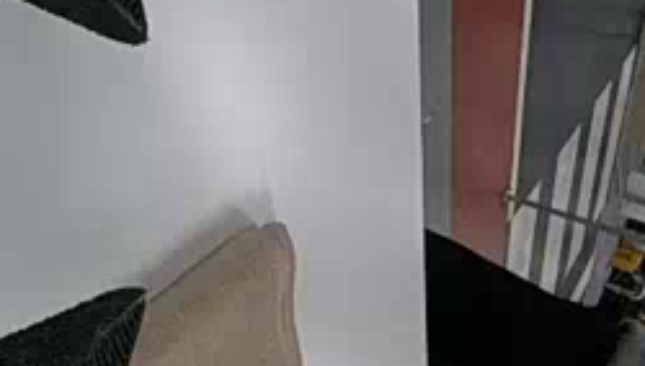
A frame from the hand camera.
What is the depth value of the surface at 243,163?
15.2 inches
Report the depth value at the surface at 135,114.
12.2 inches
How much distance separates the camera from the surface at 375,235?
22.2 inches
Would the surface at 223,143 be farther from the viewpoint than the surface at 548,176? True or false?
false
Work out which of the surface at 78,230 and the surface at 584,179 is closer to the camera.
the surface at 78,230
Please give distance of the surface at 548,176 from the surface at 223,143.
171.7 inches
